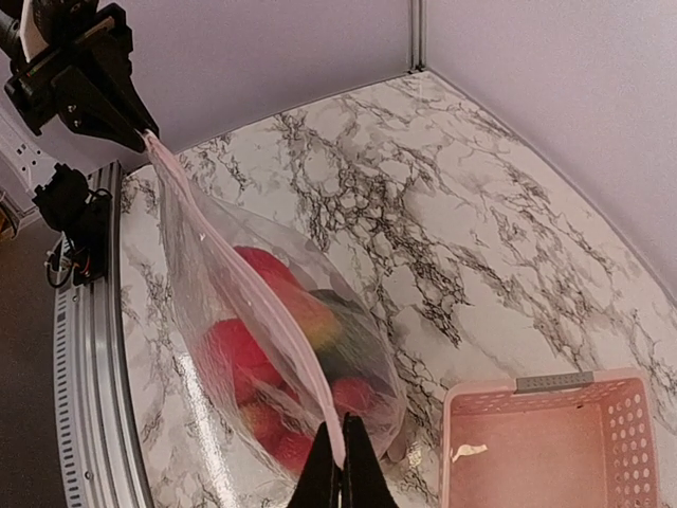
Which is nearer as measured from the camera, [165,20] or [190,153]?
[165,20]

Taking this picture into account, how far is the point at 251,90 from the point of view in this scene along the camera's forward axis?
2.285 feet

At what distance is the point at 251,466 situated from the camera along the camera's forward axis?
327 mm

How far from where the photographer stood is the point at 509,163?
21.13 inches

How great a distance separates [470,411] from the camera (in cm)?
31.7

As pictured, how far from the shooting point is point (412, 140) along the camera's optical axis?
59.3 cm

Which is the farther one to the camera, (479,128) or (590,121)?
(479,128)

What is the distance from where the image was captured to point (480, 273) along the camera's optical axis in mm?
428

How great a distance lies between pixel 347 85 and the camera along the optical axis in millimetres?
783

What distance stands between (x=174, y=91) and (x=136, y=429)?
595 millimetres

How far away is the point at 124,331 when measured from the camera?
17.24 inches

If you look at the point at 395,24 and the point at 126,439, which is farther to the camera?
the point at 395,24

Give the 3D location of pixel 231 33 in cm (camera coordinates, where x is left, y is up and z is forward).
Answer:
(18.8, 41.4, 59.4)

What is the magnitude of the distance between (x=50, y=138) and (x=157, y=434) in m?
0.63

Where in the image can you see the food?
(255, 350)

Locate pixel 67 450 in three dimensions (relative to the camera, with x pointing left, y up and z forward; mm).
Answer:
(342, -259, 339)

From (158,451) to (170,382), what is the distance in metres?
0.09

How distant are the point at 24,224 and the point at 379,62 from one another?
0.90 m
